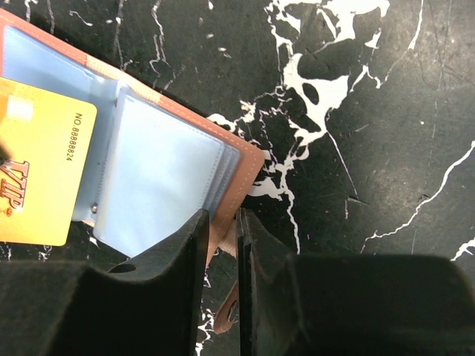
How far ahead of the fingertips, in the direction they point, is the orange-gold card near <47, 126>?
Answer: 1.7 cm
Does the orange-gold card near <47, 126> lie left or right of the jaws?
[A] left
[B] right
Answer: [A]
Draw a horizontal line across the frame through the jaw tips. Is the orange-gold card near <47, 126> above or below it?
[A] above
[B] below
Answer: [A]
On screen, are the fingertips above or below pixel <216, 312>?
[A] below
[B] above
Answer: [B]
